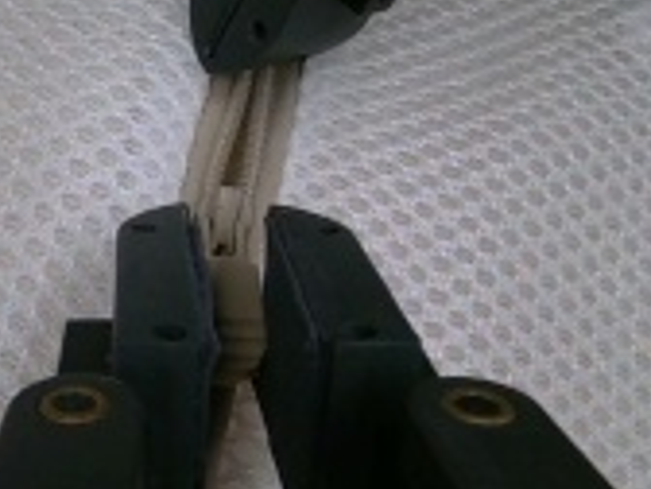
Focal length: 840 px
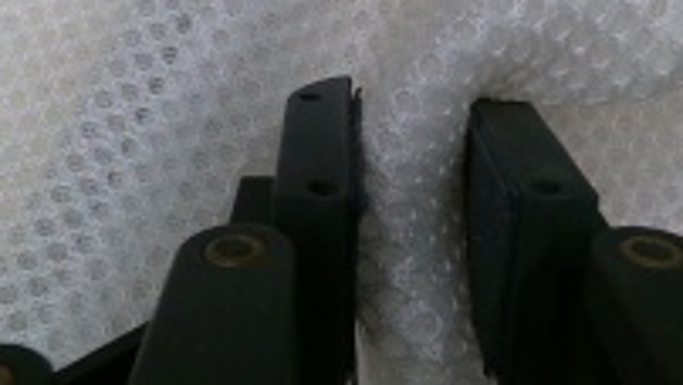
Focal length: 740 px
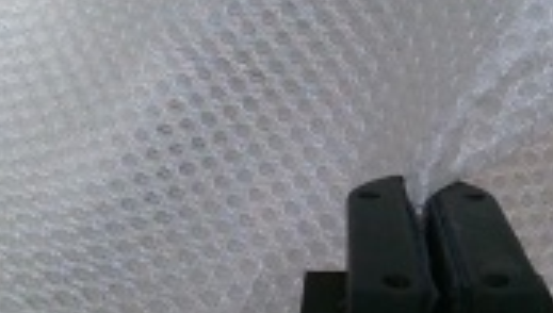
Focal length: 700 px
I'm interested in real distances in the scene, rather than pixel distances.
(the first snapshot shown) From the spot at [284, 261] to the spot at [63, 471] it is 4 centimetres.
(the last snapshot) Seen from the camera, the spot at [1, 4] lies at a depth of 14 centimetres.
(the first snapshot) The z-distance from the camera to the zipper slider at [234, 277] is 10 centimetres.
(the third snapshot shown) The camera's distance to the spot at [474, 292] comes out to 7 centimetres.
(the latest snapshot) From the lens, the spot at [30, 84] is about 14 centimetres away.
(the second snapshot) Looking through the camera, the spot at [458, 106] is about 10 centimetres away.
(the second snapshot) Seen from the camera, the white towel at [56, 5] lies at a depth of 12 centimetres.
